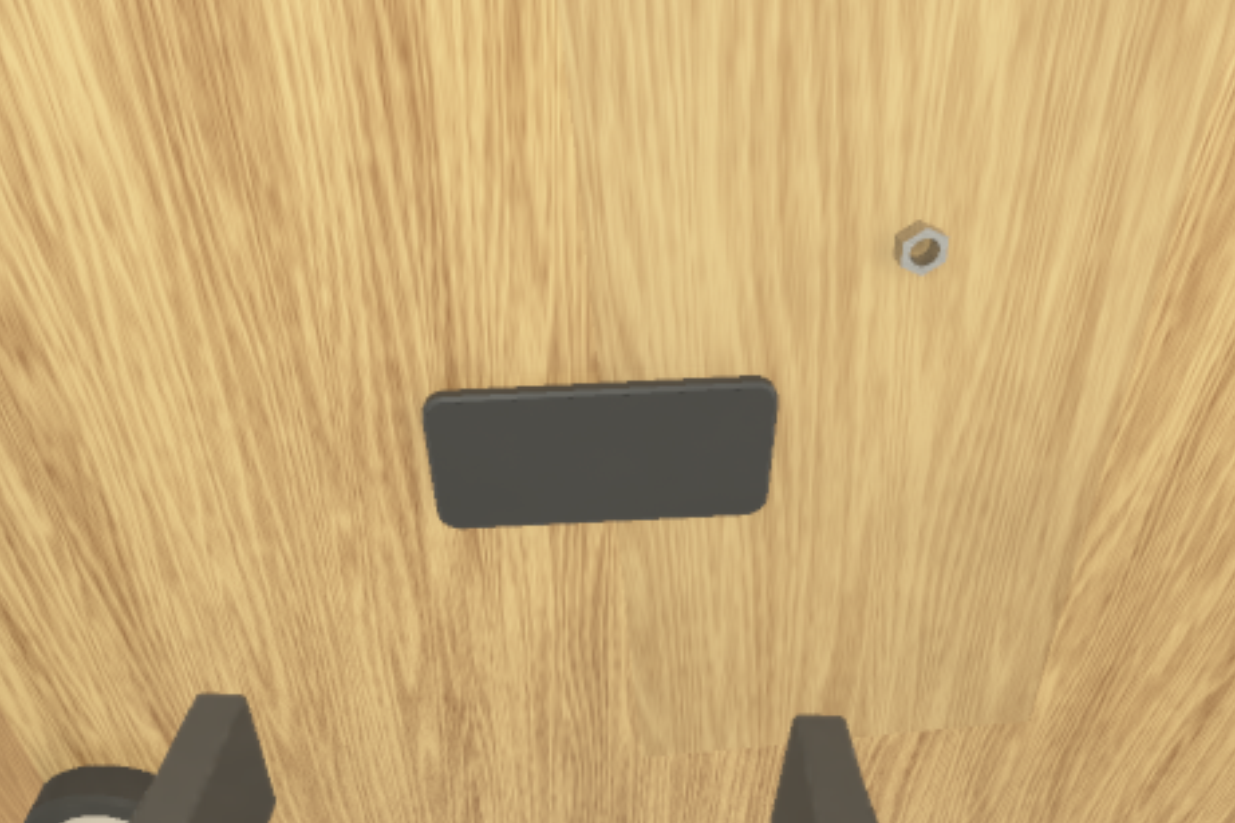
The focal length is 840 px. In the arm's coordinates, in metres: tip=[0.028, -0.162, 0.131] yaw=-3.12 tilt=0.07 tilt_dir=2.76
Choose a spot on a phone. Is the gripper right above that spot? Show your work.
Phone: pixel (601, 451)
Going straight down, the gripper lands at: (533, 239)
Error right in the picture ≈ 0.027 m
Error up in the picture ≈ -0.090 m
Picture right, in the arm's axes = (cos(yaw), sin(yaw)) = (cos(-3.12), sin(-3.12)) = (-1.000, -0.022)
Picture up, in the arm's axes = (-sin(yaw), cos(yaw)) = (0.022, -1.000)
Move = error right · picture right + error up · picture up = 0.027 · (-1.000, -0.022) + (-0.090) · (0.022, -1.000) = (-0.029, 0.089) m
Target = tip + move = (0.028, -0.162) + (-0.029, 0.089) = (-0.001, -0.073) m
Distance to move = √((-0.029)² + 0.089²) = 0.094 m
Lined up (within 0.02 m)? 0.094 ≥ 0.02, so no
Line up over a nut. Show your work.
Nut: pixel (928, 256)
Going straight down, the gripper lands at: (533, 239)
Error right in the picture ≈ 0.144 m
Error up in the picture ≈ -0.006 m
Picture right, in the arm's axes = (cos(yaw), sin(yaw)) = (cos(-3.12), sin(-3.12)) = (-1.000, -0.022)
Picture up, in the arm's axes = (-sin(yaw), cos(yaw)) = (0.022, -1.000)
Move = error right · picture right + error up · picture up = 0.144 · (-1.000, -0.022) + (-0.006) · (0.022, -1.000) = (-0.144, 0.003) m
Target = tip + move = (0.028, -0.162) + (-0.144, 0.003) = (-0.116, -0.159) m
Distance to move = √((-0.144)² + 0.003²) = 0.144 m
Lined up before the move (within 0.02 m)? 0.144 ≥ 0.02, so no
